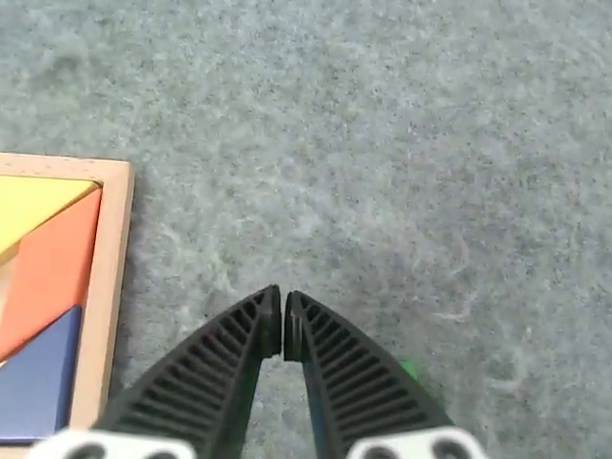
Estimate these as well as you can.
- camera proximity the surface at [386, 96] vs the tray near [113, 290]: the tray near [113, 290]
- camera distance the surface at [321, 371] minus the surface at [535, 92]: -13.4 cm
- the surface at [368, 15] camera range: 23.5 cm
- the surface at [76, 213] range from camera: 18.4 cm
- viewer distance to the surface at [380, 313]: 19.1 cm
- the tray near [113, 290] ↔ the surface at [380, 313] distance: 11.0 cm
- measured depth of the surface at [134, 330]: 18.1 cm
